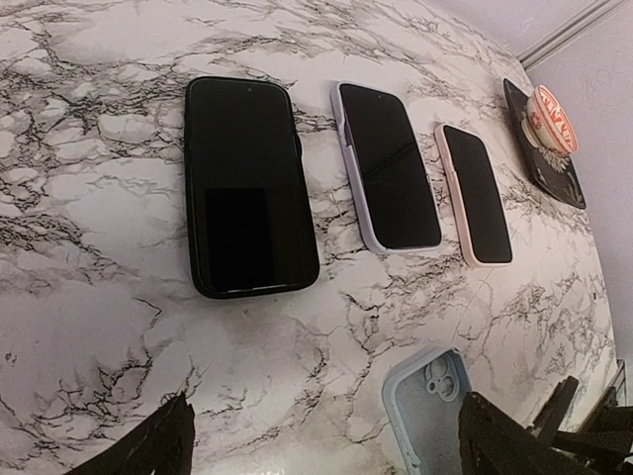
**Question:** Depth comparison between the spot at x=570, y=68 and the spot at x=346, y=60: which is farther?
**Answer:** The more distant is the spot at x=570, y=68.

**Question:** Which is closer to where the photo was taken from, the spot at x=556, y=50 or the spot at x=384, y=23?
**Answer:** the spot at x=384, y=23

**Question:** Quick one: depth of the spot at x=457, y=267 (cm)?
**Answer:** Roughly 28 centimetres from the viewpoint.

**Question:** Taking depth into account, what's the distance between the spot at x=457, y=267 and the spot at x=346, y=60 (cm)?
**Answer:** About 22 centimetres.

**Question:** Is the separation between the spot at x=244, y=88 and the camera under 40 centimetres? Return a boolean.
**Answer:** true

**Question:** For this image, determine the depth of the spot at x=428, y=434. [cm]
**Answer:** Approximately 22 centimetres.

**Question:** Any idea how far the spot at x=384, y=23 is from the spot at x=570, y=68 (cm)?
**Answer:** I'd say 55 centimetres.

